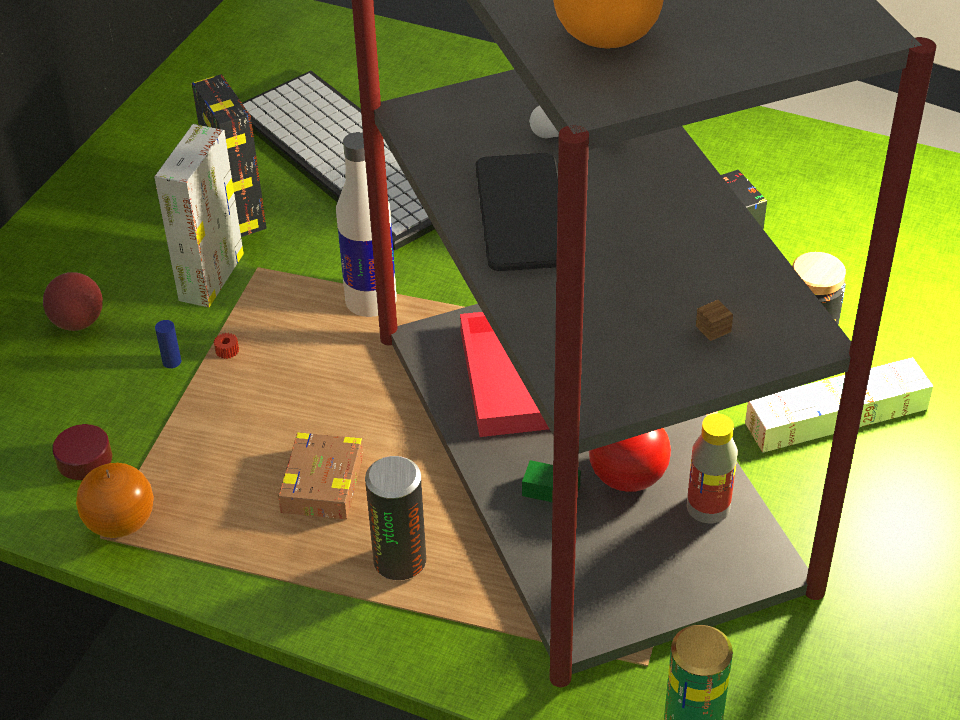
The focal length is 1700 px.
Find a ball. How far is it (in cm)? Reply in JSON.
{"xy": [72, 301], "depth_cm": 190.6}
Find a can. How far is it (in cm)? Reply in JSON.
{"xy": [396, 517], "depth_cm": 161.0}
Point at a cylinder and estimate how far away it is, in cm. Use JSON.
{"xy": [168, 344], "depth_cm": 188.0}
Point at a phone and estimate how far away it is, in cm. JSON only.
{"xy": [519, 210], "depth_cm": 156.3}
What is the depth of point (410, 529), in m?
1.630
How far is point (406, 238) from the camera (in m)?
2.039
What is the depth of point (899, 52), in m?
1.211
